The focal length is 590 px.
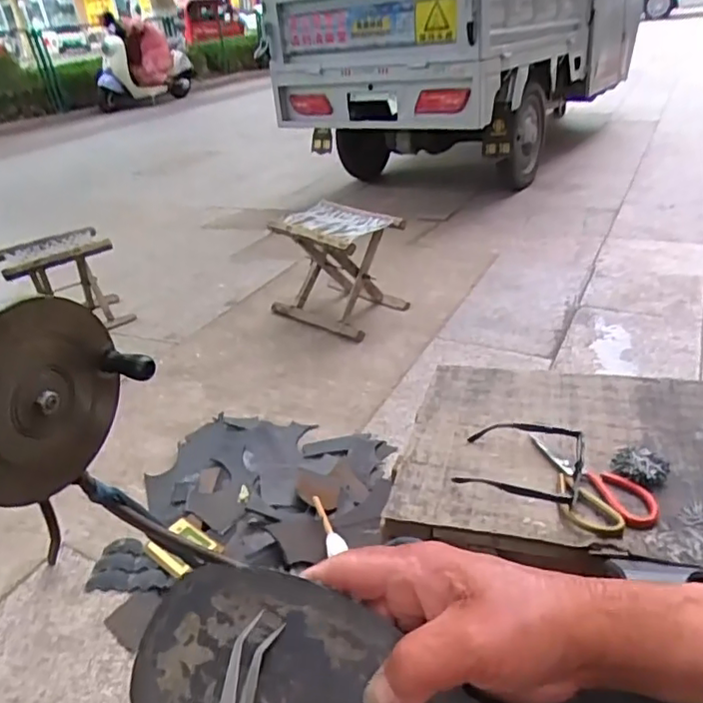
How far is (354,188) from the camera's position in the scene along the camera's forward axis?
2.625 metres

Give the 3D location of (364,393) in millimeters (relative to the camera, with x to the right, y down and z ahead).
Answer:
(30, 95, 1317)

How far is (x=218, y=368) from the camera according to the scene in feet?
4.578

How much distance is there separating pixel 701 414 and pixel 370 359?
2.463ft

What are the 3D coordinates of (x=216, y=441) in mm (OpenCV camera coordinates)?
(-253, 169, 1100)

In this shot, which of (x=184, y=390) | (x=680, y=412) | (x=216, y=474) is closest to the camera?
(x=680, y=412)

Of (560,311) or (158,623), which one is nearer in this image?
(158,623)

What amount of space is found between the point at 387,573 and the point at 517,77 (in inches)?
70.47

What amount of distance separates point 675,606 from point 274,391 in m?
1.094

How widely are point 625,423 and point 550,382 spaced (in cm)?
12.6

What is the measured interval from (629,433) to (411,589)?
0.599m

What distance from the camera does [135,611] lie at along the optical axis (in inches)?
33.82

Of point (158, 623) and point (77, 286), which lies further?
point (77, 286)

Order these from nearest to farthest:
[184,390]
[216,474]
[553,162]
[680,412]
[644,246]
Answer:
[680,412] → [216,474] → [184,390] → [644,246] → [553,162]

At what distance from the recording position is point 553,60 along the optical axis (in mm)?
1901

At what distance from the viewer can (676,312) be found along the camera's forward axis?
139.6 centimetres

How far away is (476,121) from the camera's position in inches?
70.73

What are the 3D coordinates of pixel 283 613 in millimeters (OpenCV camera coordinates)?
(-33, 127, 285)

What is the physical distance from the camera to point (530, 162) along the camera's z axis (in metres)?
2.079

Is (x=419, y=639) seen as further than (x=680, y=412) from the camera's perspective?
No

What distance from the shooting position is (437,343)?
4.617ft

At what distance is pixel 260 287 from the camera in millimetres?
1770

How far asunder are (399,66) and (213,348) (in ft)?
3.516
